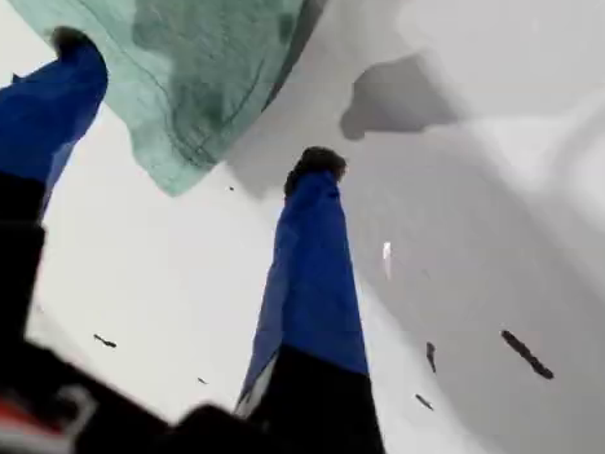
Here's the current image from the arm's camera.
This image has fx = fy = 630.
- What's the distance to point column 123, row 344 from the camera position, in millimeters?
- 253 mm
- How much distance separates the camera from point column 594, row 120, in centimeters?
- 12.9 cm
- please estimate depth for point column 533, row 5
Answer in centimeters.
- 12.3 cm
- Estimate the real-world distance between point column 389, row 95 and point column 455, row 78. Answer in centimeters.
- 1.6 cm
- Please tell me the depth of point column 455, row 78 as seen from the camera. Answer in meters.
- 0.137 m
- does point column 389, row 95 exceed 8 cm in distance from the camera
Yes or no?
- yes
